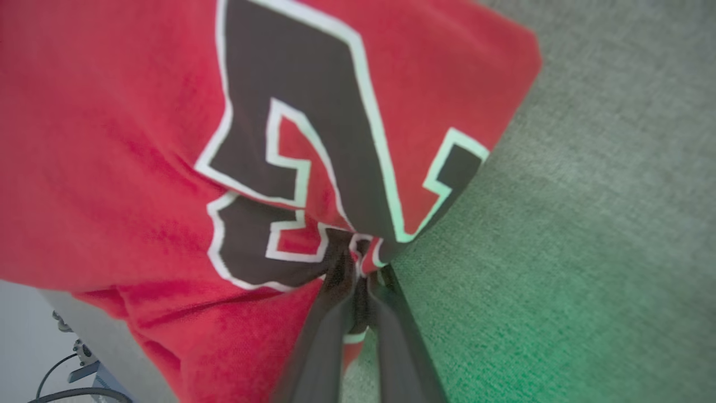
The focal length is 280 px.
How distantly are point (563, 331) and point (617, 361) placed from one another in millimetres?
16

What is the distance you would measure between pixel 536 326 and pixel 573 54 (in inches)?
2.79

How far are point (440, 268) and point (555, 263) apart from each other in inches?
1.15

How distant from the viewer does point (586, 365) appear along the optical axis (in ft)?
0.233

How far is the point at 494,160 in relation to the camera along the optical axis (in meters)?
0.072

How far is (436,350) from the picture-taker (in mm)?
81

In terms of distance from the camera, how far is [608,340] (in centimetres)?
6.9

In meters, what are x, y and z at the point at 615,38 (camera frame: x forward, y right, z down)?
(0.064, 0.063, -0.040)

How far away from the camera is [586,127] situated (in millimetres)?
66

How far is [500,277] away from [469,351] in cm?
2.4

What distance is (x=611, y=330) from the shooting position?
69 mm

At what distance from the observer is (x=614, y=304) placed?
0.223 ft

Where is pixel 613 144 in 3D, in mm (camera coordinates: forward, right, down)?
(65, 63, -14)

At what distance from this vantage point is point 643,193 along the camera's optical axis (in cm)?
6.5

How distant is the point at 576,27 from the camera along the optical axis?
6.5 cm

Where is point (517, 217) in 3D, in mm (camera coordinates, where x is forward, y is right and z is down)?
(72, 42, 4)

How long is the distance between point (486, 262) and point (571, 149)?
0.036 meters

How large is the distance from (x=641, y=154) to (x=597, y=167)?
10 millimetres
